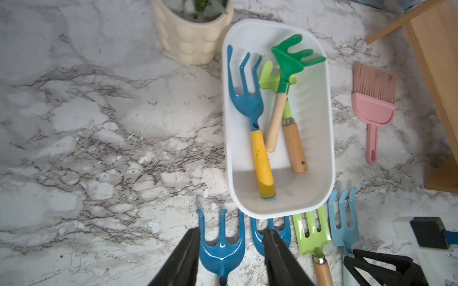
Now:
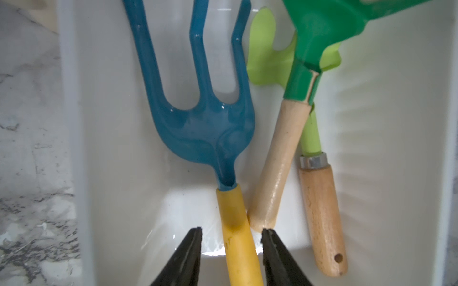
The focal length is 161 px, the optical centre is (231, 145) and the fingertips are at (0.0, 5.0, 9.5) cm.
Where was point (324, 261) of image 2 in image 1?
[297, 166]
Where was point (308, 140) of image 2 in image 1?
[286, 112]
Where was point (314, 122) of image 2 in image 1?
[288, 105]
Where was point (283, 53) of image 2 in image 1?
[275, 76]
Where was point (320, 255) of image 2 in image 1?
[295, 163]
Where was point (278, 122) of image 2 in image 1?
[275, 101]
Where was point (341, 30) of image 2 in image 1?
[295, 69]
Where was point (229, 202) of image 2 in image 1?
[258, 134]
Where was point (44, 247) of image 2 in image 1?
[163, 164]
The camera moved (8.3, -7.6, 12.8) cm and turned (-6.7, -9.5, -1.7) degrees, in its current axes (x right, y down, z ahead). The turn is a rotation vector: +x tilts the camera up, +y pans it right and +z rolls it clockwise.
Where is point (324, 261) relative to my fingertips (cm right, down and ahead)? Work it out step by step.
Match in image 1: (297, 166)
Lens distortion: small
Corrected for the turn = (297, 166) rotated by (6.7, 9.5, 1.7) degrees = (330, 151)
Shift in y = 151 − 261 = -110 px
Pixels from centre = 151 − 145 = 6 px
Depth = (focal length × move down − pixels from centre × move ahead) / shift = (161 × (-7.6) − 6 × 12.8) / (-110) = (-1223.6 − 76.8) / (-110) = -1300.4 / (-110) = 11.8 cm
Right of the camera ≈ 6.8 cm
Down from the camera ≈ 8.0 cm
From the fingertips = (right, down, depth) − fingertips = (6.8, 8.0, 11.8) − (0.0, 5.0, 9.5) = (6.8, 3.0, 2.3) cm
If I closed now, would that point be between the fingertips? no
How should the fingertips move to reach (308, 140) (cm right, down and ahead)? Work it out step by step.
Match in image 1: (286, 112)
Lens distortion: small, but non-square pixels can throw off triangulation
Depth by eye ≈ 11.8 cm
Right of the camera = (x − centre x) × depth / focal length = (308 − 231) × 11.8 / 161 = 5.6 cm
Down from the camera = (y − centre y) × depth / focal length = (140 − 145) × 11.8 / 161 = -0.4 cm
From the fingertips = (right, down, depth) − fingertips = (5.6, -0.4, 11.8) − (0.0, 5.0, 9.5) = (5.6, -5.4, 2.3) cm
If I closed now, would that point be between the fingertips? no
